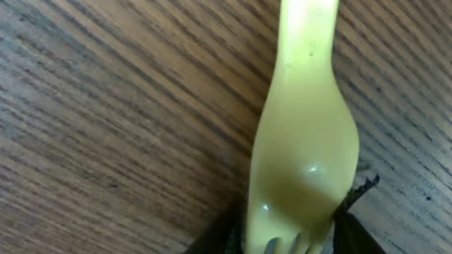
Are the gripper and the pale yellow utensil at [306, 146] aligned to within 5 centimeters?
yes
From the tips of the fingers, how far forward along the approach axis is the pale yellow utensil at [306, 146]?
0.006 meters
